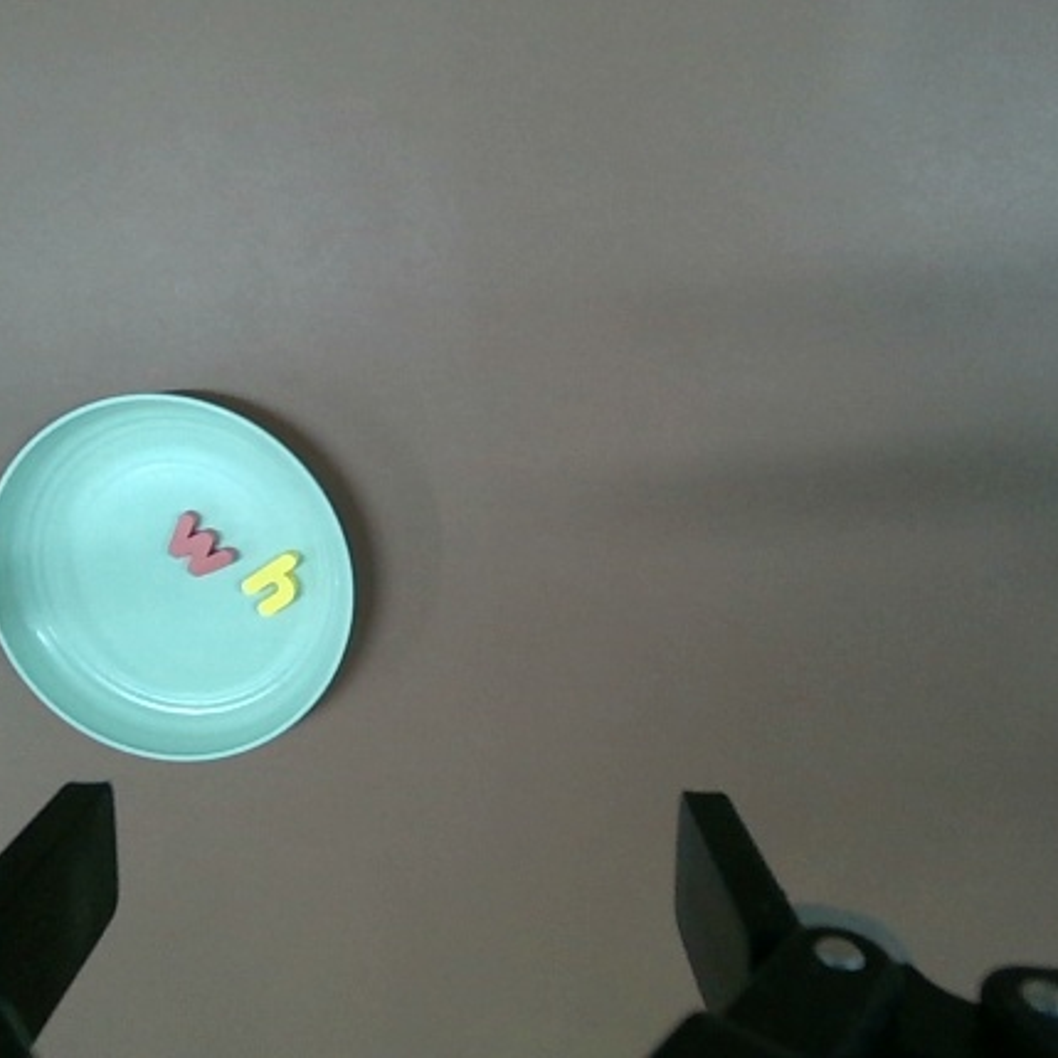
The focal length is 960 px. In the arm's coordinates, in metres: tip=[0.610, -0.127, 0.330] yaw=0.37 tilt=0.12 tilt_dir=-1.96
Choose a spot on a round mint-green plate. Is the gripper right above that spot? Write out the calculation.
Round mint-green plate: pixel (146, 627)
Spot straight below the gripper: (493, 482)
Gap right in the image ≈ -0.191 m
Gap up in the image ≈ -0.080 m
Image right, in the arm's axes = (cos(yaw), sin(yaw)) = (cos(0.37), sin(0.37)) = (0.932, 0.362)
Image up, in the arm's axes = (-sin(yaw), cos(yaw)) = (-0.362, 0.932)
Move = gap right * image right + gap up * image up = -0.191 * (0.932, 0.362) + (-0.080) * (-0.362, 0.932) = (-0.149, -0.144) m
Target = tip + move = (0.610, -0.127) + (-0.149, -0.144) = (0.461, -0.271) m
Length of the move = sqrt((-0.149)^2 + (-0.144)^2) = 0.207 m
Lined up (within 0.02 m)? 0.207 >= 0.02, so no
